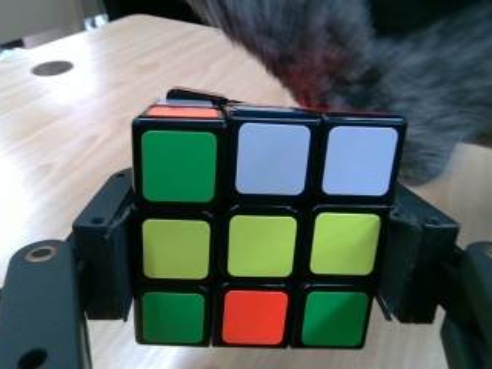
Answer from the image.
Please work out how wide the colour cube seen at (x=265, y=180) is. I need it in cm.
6.1 cm
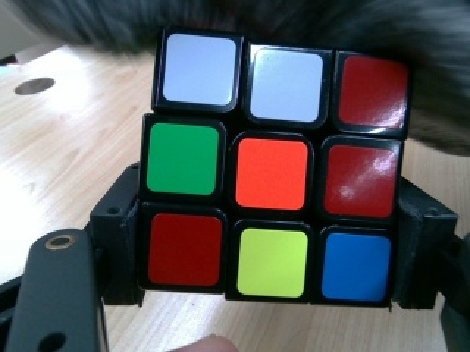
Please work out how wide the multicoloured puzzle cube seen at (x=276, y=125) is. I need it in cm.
6.3 cm
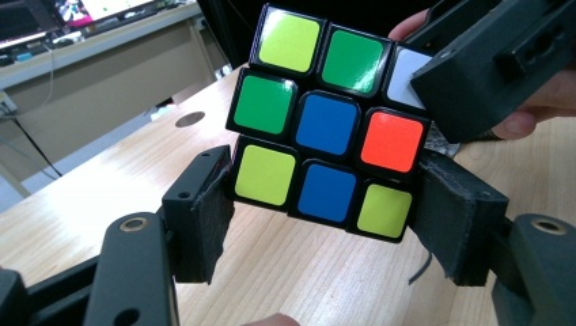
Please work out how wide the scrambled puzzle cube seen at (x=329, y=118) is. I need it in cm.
5.5 cm
